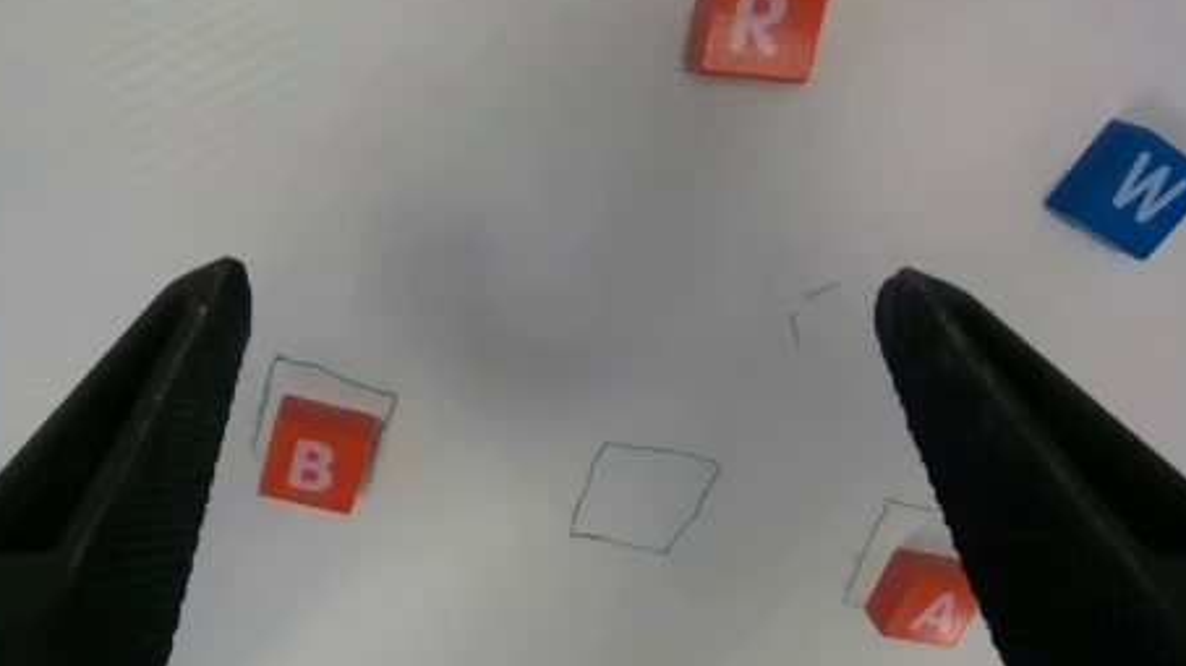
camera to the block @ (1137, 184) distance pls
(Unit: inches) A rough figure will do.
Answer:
Around 9 inches.
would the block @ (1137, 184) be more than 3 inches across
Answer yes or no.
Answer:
No.
